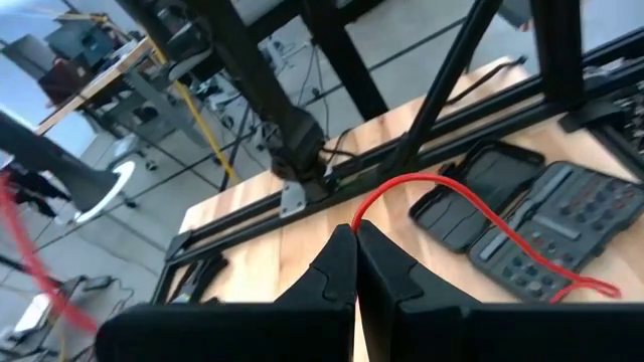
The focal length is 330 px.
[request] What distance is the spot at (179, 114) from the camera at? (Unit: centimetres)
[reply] 269.8 cm
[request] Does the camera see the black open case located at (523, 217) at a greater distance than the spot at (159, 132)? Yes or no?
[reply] no
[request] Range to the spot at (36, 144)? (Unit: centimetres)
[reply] 151.3 cm
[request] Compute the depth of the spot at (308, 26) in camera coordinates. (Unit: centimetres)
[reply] 76.3 cm
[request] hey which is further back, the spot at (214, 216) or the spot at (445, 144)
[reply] the spot at (214, 216)
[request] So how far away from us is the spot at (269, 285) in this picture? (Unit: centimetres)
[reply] 50.8 cm
